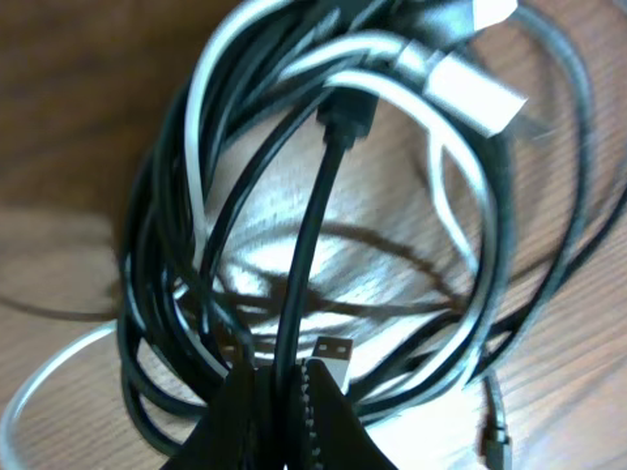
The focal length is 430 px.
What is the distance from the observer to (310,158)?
0.130 meters

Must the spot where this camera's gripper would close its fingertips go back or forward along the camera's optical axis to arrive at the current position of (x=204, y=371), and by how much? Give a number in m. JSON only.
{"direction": "forward", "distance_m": 0.026}

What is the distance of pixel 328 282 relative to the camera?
5.79 inches

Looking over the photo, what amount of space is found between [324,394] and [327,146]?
0.064m

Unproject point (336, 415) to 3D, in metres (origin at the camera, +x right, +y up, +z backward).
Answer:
(0.004, -0.030, -0.070)

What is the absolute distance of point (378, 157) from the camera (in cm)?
13.6

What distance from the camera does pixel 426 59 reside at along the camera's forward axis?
109 mm

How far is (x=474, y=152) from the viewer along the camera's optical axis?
124 millimetres

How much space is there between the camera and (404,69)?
10.9 cm

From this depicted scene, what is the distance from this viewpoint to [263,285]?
14.0 cm

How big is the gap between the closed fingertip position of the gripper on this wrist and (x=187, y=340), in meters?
0.037

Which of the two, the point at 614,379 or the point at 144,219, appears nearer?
the point at 144,219

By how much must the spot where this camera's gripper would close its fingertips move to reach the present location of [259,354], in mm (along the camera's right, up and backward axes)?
(-11, -8, -52)

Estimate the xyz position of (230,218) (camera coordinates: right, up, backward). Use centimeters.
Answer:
(-2.3, 0.4, -11.4)

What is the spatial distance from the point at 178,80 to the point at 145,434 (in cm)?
10.9

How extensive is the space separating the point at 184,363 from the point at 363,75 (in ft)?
0.303

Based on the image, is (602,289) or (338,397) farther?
(602,289)

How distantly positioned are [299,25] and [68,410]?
0.139 meters

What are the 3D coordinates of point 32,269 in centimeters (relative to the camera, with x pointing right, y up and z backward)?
(-8.1, -1.0, -11.6)

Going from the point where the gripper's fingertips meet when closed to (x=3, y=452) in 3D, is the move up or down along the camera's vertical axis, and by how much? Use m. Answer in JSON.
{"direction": "down", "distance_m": 0.039}

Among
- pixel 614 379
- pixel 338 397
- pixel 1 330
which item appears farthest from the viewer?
pixel 614 379

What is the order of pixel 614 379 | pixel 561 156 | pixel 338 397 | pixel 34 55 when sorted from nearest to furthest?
pixel 338 397 < pixel 34 55 < pixel 561 156 < pixel 614 379

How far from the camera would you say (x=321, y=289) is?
14.7 cm

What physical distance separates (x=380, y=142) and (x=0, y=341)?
0.431 ft

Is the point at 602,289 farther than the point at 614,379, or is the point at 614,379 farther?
the point at 614,379

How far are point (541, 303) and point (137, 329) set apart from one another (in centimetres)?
15.1

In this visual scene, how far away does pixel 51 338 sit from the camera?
125 millimetres
